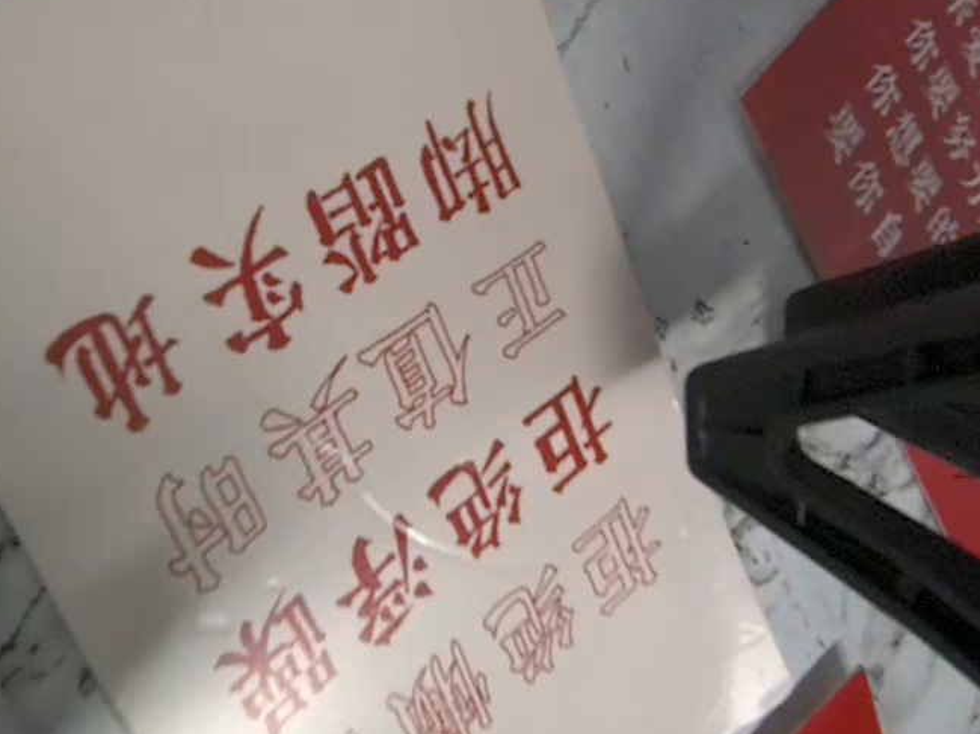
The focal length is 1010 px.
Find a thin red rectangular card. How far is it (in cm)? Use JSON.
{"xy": [930, 127], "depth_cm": 18.8}
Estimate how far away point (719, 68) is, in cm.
16.1
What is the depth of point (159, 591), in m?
0.119
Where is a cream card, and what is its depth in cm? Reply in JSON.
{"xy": [216, 185], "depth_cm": 12.1}
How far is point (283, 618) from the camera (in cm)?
12.7
